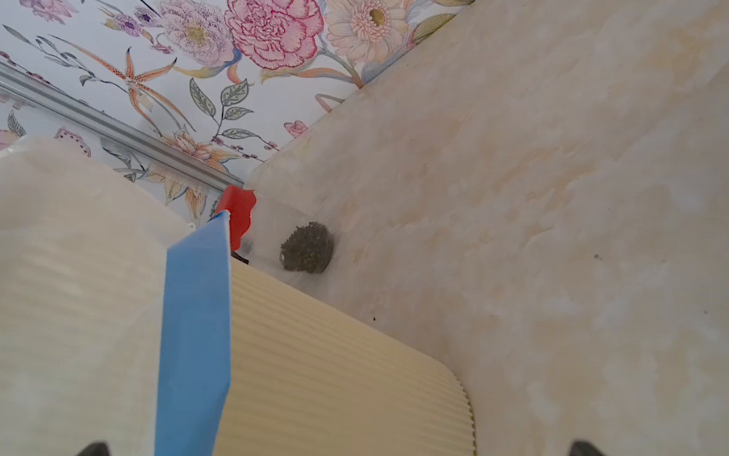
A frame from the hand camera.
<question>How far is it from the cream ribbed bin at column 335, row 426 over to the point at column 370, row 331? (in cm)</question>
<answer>about 7.8cm</answer>
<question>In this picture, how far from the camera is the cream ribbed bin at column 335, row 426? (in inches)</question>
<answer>about 9.5in</answer>
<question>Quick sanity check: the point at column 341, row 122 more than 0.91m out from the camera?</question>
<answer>no</answer>
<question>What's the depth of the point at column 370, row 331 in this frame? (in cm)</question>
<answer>about 30.8cm</answer>
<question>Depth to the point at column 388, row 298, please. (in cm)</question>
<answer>about 44.3cm</answer>
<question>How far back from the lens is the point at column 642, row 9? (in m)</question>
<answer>about 0.332m</answer>
